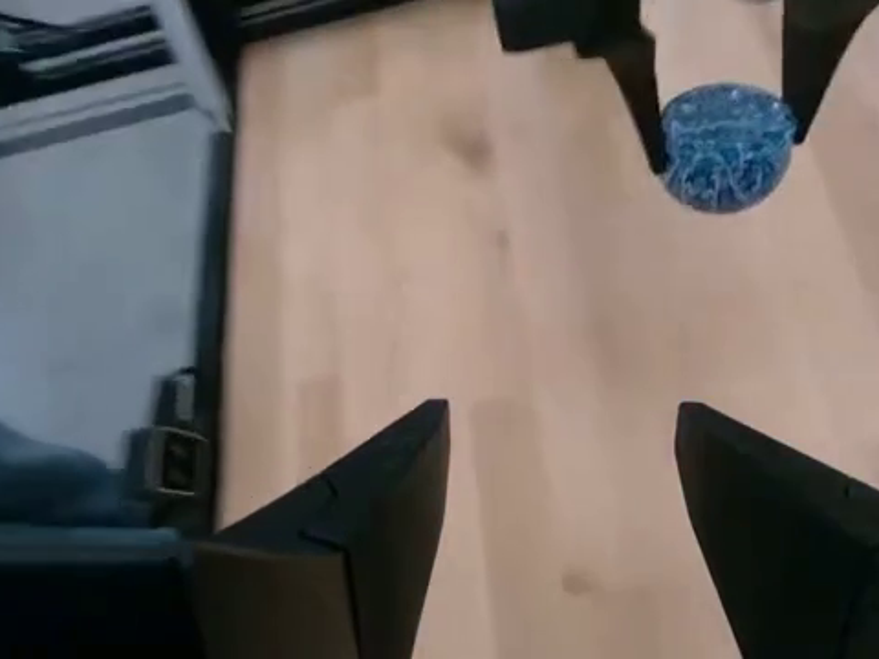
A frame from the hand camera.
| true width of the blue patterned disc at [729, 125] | 0.058 meters. |
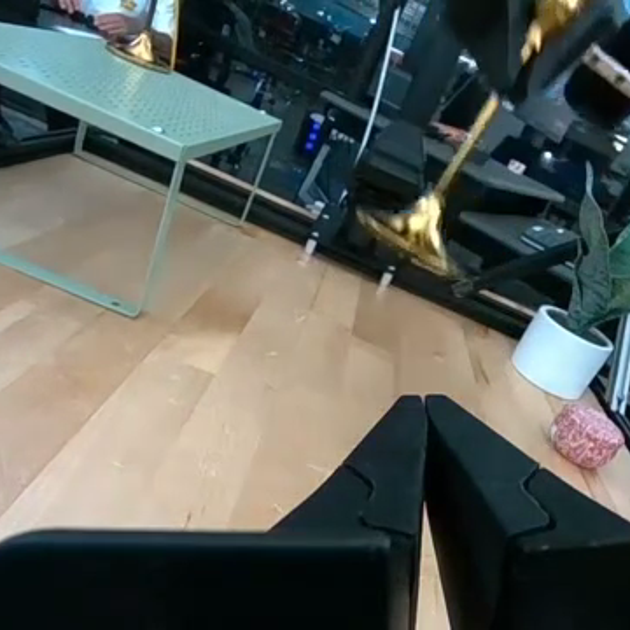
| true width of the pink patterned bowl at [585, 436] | 0.060 meters. |
